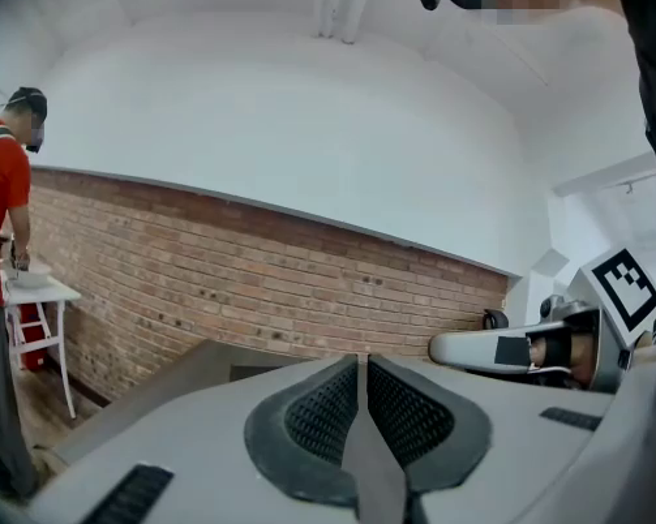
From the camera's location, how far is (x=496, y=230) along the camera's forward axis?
39.03 inches

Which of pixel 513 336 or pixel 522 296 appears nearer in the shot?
pixel 513 336

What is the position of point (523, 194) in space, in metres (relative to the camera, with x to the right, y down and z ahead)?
(1.556, -0.555, 1.074)

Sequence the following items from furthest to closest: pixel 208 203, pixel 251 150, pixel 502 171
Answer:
pixel 502 171, pixel 208 203, pixel 251 150

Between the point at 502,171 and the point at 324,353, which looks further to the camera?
the point at 502,171

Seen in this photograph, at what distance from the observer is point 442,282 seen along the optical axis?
1.059m

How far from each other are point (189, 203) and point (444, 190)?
1.378 metres

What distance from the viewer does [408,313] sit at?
1.016m

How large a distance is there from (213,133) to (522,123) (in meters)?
2.529

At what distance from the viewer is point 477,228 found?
0.969 metres

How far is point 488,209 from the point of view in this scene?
99.7 centimetres

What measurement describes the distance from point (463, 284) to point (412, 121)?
109.2cm

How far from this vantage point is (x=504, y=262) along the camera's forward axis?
0.979 m

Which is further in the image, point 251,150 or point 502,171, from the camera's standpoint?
point 502,171

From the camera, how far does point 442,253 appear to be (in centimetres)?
96.6

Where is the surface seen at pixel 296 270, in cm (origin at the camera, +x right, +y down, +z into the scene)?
(-15.3, 4.1, 96.5)

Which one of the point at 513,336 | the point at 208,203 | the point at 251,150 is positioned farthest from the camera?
the point at 208,203

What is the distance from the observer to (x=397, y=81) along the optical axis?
996mm

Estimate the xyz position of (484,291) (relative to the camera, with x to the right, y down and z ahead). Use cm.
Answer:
(107.4, 21.2, 109.8)

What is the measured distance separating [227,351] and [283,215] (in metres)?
0.684

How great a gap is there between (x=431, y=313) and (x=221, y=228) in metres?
1.227

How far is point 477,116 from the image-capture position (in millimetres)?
1086

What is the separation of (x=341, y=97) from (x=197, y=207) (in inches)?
38.62
